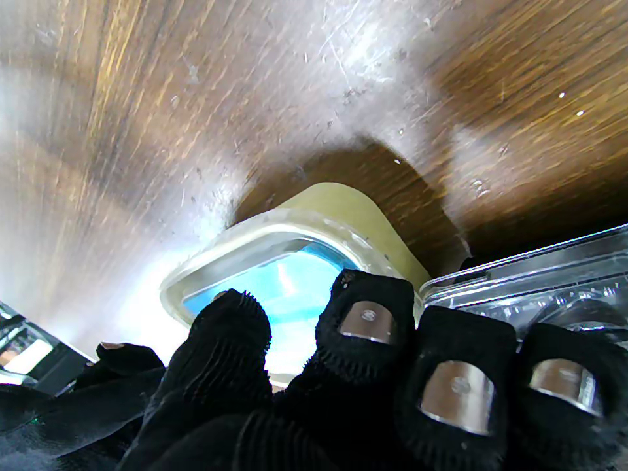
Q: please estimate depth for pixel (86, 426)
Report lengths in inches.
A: 7.0
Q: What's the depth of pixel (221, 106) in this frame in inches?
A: 6.9
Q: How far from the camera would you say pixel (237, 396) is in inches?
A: 3.8
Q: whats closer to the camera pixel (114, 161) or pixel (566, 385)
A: pixel (566, 385)
